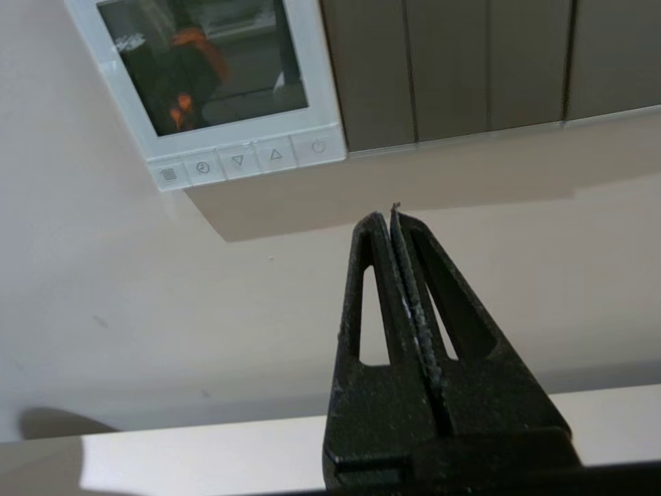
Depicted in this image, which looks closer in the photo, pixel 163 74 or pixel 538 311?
pixel 163 74

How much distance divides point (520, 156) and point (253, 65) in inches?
4.66

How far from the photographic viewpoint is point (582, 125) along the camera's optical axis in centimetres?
18.6

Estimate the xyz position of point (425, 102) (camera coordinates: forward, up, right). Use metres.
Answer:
(0.164, 0.053, 0.035)

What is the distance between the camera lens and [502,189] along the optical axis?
0.204 m

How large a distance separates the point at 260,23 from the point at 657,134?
169 millimetres

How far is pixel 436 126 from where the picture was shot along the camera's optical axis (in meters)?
0.169

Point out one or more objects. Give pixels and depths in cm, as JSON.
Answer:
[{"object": "buttons", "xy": [242, 160], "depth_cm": 17.8}]

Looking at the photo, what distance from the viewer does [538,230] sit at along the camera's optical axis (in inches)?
8.58

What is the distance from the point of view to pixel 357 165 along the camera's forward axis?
0.649ft

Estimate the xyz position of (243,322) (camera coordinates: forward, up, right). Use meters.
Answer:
(0.257, -0.043, -0.050)

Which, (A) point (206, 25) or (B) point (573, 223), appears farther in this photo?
(B) point (573, 223)

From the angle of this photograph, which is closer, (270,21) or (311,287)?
(270,21)

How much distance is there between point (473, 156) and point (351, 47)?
0.241ft

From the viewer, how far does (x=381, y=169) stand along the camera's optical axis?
0.198m

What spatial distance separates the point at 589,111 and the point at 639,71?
1.9cm

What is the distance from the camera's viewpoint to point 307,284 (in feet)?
0.785

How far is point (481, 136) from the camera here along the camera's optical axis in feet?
0.561
